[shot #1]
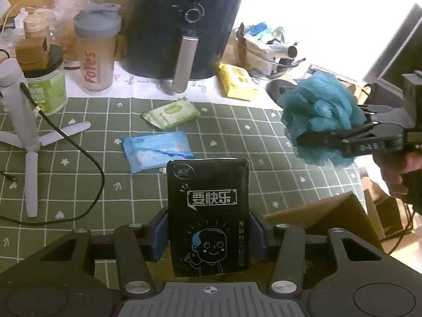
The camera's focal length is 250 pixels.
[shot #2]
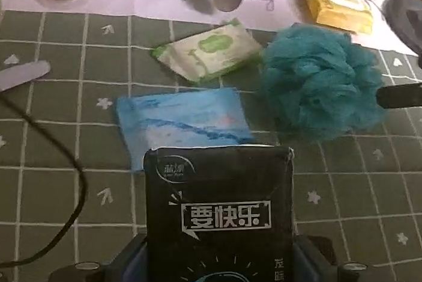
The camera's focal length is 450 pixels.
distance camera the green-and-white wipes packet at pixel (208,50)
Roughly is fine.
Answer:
around 45 centimetres
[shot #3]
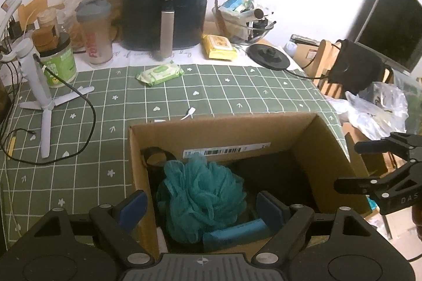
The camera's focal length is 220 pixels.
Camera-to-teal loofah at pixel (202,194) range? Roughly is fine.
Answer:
around 25 centimetres
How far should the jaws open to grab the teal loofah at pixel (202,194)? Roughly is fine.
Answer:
around 12 centimetres
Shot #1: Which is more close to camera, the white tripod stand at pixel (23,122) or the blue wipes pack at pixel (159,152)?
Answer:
the white tripod stand
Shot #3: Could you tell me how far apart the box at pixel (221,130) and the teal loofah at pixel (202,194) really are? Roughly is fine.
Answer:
around 8 centimetres
